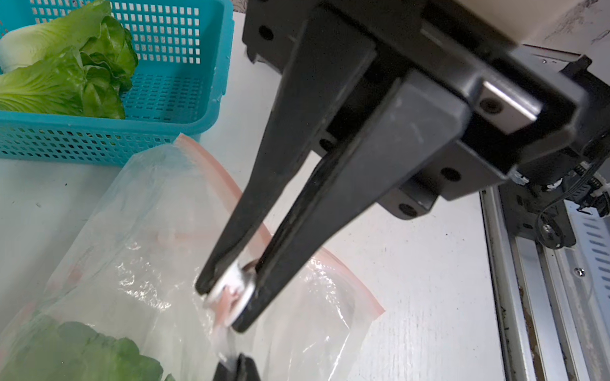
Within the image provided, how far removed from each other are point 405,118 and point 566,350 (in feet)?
1.339

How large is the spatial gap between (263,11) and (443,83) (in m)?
0.060

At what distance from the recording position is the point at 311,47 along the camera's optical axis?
95 millimetres

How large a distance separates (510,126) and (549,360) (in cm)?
35.9

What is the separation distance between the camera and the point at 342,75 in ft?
0.310

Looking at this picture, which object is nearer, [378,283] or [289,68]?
[289,68]

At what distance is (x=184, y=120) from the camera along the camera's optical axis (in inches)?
17.90

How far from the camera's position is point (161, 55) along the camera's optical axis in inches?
19.46

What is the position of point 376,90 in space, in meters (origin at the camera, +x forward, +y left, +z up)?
(0.104, -0.020, 0.028)

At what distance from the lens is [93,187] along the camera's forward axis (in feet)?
1.215

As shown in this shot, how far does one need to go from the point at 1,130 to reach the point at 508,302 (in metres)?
0.573

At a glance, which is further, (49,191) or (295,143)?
(49,191)

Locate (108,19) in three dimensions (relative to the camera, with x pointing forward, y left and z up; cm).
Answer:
(40.0, 26.0, 21.4)

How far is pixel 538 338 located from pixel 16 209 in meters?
0.575

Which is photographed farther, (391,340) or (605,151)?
(605,151)

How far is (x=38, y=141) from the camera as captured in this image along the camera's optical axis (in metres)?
0.332

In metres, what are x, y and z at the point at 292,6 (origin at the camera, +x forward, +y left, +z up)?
(0.104, 0.005, 0.053)

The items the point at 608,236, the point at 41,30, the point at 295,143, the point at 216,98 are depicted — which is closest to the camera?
the point at 295,143

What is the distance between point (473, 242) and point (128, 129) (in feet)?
1.327

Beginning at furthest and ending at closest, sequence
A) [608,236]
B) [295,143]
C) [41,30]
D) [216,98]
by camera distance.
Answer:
[608,236], [41,30], [216,98], [295,143]

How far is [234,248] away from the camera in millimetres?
94

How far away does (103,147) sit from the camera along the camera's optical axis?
13.68 inches

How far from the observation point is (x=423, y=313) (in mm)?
377
